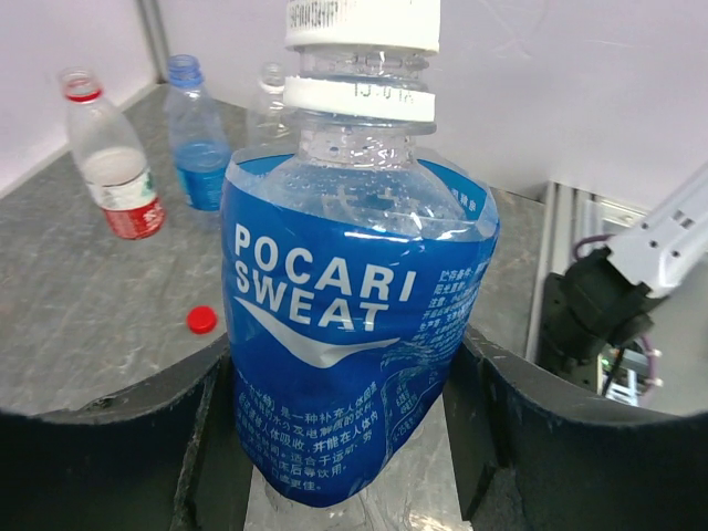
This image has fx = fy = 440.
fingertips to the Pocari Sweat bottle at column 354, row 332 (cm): 7
